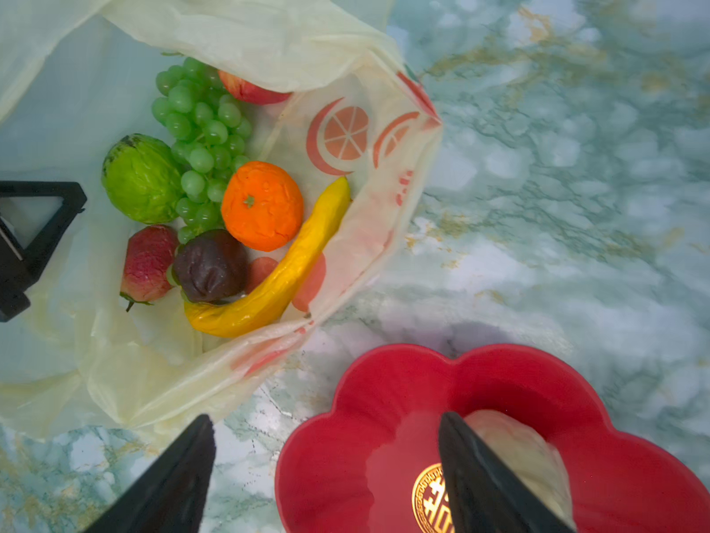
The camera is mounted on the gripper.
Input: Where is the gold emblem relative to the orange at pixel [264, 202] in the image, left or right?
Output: Right.
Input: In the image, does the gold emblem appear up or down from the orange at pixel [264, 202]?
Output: Down.
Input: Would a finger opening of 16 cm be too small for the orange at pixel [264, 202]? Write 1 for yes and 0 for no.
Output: 0
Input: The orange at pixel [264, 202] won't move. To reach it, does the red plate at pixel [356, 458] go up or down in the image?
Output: Up.
